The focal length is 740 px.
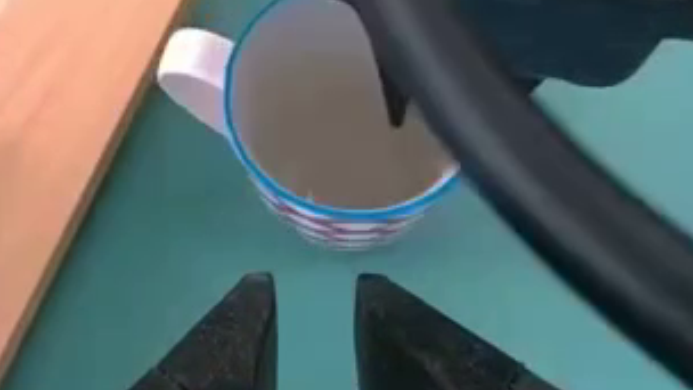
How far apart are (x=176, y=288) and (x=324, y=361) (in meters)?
0.073

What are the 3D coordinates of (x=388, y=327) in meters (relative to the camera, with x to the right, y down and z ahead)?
(0.005, 0.015, 0.088)

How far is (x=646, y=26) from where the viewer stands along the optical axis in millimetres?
137

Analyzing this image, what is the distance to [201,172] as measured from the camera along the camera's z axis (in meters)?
0.340

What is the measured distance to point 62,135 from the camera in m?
0.291

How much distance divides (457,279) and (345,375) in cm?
6.4

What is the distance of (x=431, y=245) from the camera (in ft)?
1.101

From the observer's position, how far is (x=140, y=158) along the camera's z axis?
340 millimetres

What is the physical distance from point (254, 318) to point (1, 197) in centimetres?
23.5

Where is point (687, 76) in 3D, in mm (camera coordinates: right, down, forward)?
(155, -55, 360)

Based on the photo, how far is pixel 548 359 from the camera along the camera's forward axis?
32.5 cm

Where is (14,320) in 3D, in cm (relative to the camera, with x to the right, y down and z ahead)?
(-12.8, 4.9, 27.2)

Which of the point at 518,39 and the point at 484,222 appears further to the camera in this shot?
the point at 484,222

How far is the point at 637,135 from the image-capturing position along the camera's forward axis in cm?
35.2

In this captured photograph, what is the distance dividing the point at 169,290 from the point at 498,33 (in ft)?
0.740

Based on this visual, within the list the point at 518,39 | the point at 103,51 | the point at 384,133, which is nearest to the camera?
the point at 518,39

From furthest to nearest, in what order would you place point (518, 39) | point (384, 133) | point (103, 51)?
1. point (103, 51)
2. point (384, 133)
3. point (518, 39)

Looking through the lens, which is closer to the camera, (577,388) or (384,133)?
(384,133)

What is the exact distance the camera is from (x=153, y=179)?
338 mm

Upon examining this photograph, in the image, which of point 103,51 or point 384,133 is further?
point 103,51

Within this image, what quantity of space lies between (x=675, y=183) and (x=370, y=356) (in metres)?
0.290

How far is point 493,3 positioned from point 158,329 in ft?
0.777

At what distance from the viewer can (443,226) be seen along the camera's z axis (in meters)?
0.338
